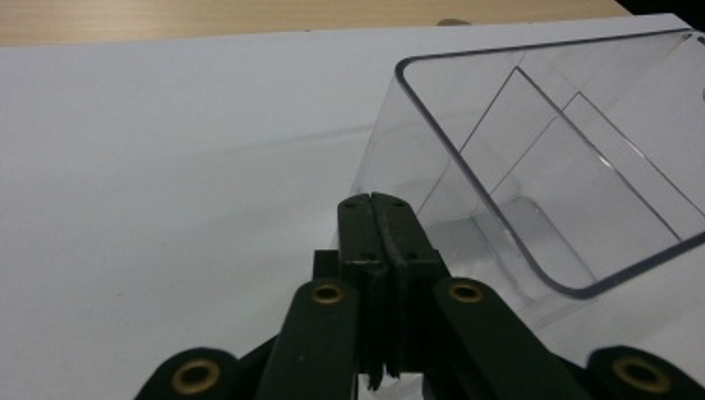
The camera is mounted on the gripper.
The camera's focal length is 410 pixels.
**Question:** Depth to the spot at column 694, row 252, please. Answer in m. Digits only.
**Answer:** 0.23

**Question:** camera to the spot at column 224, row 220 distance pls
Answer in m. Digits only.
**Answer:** 0.17

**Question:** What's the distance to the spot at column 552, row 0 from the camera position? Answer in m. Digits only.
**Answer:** 0.44

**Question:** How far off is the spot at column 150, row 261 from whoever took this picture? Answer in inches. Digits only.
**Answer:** 6

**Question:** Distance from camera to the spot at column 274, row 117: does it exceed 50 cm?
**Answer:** no

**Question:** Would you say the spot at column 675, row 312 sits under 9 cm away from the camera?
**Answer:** no

